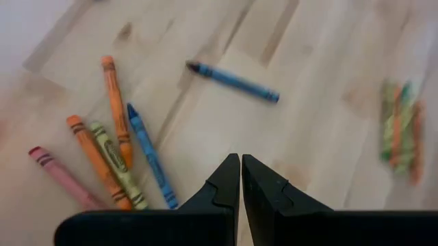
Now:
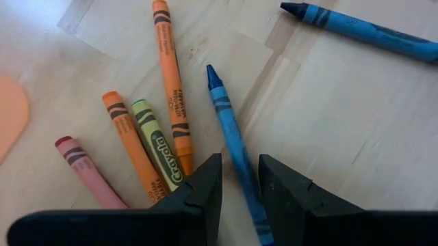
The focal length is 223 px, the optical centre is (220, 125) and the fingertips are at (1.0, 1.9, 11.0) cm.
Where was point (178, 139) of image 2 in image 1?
[122, 145]
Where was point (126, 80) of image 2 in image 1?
[82, 107]
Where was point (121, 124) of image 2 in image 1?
[82, 136]
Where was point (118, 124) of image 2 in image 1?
[80, 137]
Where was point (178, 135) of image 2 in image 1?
[123, 142]
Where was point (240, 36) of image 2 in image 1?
[162, 80]
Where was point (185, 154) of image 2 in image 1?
[127, 153]
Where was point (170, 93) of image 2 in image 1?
[116, 116]
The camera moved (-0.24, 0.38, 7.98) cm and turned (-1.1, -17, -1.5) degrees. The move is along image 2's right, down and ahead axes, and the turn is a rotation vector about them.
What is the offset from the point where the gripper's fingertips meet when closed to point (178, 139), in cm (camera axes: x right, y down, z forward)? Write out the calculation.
In image 1: (122, 145)
Lens distortion: small
With the camera's turn undone = (122, 145) rotated by (1.1, 17, 1.5) degrees = (193, 138)
Shift in x = 193 − 178 = 15 px
Pixels from centre = 193 − 220 = -27 px
Depth = (focal length × move right − pixels from centre × move ahead) ÷ shift = (223 × (-0.24) − (-27) × 7.98) ÷ 15 = (-53.52 − (-215.46)) ÷ 15 = 161.94 ÷ 15 = 10.8 cm
Right of the camera = (x − centre x) × depth ÷ focal length = (178 − 220) × 10.8 ÷ 223 = -2.0 cm
Down from the camera = (y − centre y) × depth ÷ focal length = (139 − 125) × 10.8 ÷ 223 = 0.7 cm
Offset = (right, down, depth) − fingertips = (-2.0, 0.7, 10.8) − (1.0, 1.9, 11.0) = (-3.0, -1.2, -0.2) cm
Is that point where the fingertips would close? maybe
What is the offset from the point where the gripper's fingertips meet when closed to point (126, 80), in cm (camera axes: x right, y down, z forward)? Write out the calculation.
In image 1: (82, 107)
Lens distortion: small
With the camera's turn undone = (82, 107) rotated by (1.1, 17, 1.5) degrees = (162, 103)
Shift in x = 162 − 126 = 36 px
Pixels from centre = 162 − 220 = -58 px
Depth = (focal length × move right − pixels from centre × move ahead) ÷ shift = (223 × (-0.24) − (-58) × 7.98) ÷ 36 = (-53.52 − (-462.84)) ÷ 36 = 409.32 ÷ 36 = 11.4 cm
Right of the camera = (x − centre x) × depth ÷ focal length = (126 − 220) × 11.4 ÷ 223 = -4.8 cm
Down from the camera = (y − centre y) × depth ÷ focal length = (80 − 125) × 11.4 ÷ 223 = -2.3 cm
Offset = (right, down, depth) − fingertips = (-4.8, -2.3, 11.4) − (1.0, 1.9, 11.0) = (-5.8, -4.2, 0.4) cm
Is that point where the fingertips would close? no
